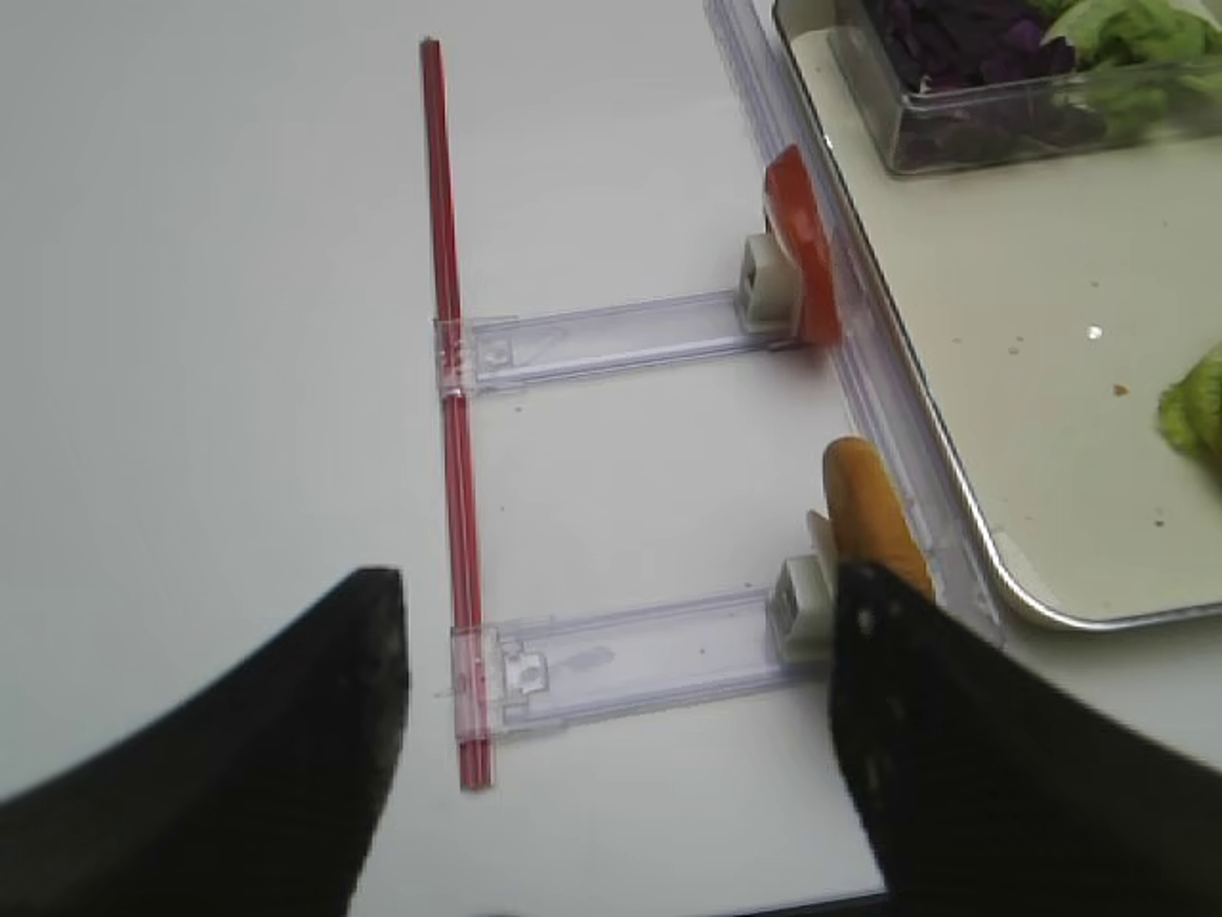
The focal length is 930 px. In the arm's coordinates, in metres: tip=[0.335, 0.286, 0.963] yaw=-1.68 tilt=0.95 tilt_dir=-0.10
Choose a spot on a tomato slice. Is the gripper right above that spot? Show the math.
Tomato slice: pixel (800, 237)
Going straight down, the gripper lands at: (619, 865)
Error right in the picture: about 0.072 m
Error up in the picture: about 0.209 m
Picture right, in the arm's axes = (cos(yaw), sin(yaw)) = (cos(-1.68), sin(-1.68)) = (-0.109, -0.994)
Picture up, in the arm's axes = (-sin(yaw), cos(yaw)) = (0.994, -0.109)
Move = error right * picture right + error up * picture up = 0.072 * (-0.109, -0.994) + 0.209 * (0.994, -0.109) = (0.200, -0.094) m
Target = tip + move = (0.335, 0.286) + (0.200, -0.094) = (0.535, 0.192) m
Length of the move = sqrt(0.200^2 + (-0.094)^2) = 0.221 m
Lined up (within 0.02 m)? 0.221 >= 0.02, so no
